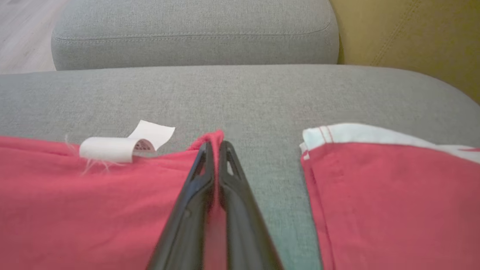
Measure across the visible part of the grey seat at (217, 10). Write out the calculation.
Real span ≈ 49.1 cm
Edges: (62, 14), (331, 8)
Span in pixels = sqrt((331 - 62)^2 + (14 - 8)^2) = 269 px
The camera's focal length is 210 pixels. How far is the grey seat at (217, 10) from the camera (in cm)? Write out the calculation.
Depth = focal length * real span / span in pixels = 210 * 49.1 / 269 = 38.3 cm
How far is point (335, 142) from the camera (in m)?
0.139
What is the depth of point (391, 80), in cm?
23.9
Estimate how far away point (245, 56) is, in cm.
35.5
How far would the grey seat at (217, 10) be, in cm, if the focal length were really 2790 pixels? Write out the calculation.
Depth = focal length * real span / span in pixels = 2790 * 49.1 / 269 = 509.3 cm
